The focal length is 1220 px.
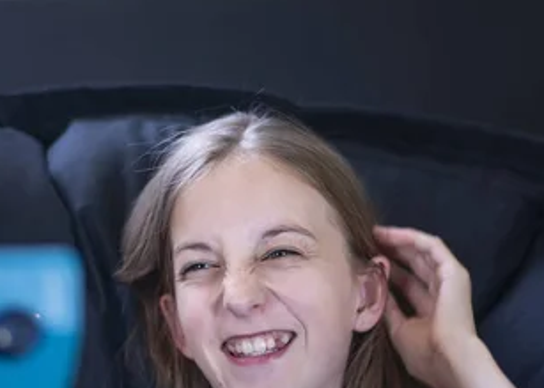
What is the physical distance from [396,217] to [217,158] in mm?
250

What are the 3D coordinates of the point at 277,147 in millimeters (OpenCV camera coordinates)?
(4, -38, 1004)

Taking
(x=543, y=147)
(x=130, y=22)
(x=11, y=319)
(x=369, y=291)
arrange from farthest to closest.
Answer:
(x=130, y=22) → (x=543, y=147) → (x=369, y=291) → (x=11, y=319)

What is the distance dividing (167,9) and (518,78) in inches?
16.8

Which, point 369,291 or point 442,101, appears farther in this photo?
point 442,101

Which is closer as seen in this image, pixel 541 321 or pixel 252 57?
pixel 541 321

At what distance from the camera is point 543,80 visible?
1.49 m

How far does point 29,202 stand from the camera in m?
1.12

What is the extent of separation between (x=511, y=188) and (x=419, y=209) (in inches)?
3.8

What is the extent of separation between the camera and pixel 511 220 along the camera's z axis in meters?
1.18

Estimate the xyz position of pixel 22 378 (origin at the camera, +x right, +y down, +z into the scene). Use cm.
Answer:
(-10, 7, 49)

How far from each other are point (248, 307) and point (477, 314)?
36 centimetres

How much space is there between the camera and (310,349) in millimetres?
923

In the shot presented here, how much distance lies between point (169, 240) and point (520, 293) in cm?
36

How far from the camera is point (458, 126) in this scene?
1.24 m

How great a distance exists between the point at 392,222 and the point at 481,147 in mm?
133

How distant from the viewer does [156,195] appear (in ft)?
3.35

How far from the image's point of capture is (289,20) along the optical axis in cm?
148

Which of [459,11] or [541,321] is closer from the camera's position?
[541,321]

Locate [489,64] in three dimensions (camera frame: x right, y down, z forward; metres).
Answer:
(0.26, -0.15, 1.49)

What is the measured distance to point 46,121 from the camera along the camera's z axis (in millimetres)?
1259

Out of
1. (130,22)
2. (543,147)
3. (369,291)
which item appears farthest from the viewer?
(130,22)

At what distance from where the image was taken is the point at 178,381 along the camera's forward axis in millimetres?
1058
